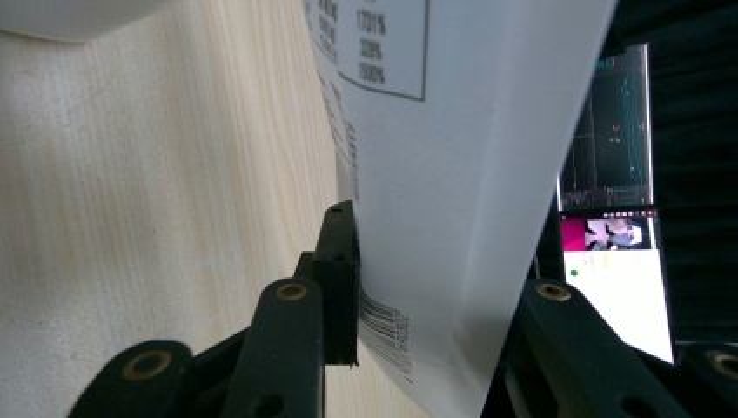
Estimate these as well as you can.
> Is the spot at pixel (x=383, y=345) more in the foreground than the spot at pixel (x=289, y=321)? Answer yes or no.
No.
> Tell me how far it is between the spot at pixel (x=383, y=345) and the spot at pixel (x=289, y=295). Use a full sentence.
The 3D distance between the spot at pixel (x=383, y=345) and the spot at pixel (x=289, y=295) comes to 3.0 centimetres.
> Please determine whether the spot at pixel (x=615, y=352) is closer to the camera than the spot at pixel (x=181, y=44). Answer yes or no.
Yes.
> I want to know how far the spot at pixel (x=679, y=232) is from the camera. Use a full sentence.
The z-distance from the camera to the spot at pixel (x=679, y=232) is 127.1 centimetres.
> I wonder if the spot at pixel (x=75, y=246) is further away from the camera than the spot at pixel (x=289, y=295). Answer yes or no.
Yes.
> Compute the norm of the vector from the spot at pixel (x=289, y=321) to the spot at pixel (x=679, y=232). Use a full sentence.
Going straight from the spot at pixel (x=289, y=321) to the spot at pixel (x=679, y=232) covers 161.3 centimetres.
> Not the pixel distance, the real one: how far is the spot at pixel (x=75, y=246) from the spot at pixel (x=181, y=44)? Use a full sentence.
The actual distance between the spot at pixel (x=75, y=246) and the spot at pixel (x=181, y=44) is close to 10.1 centimetres.
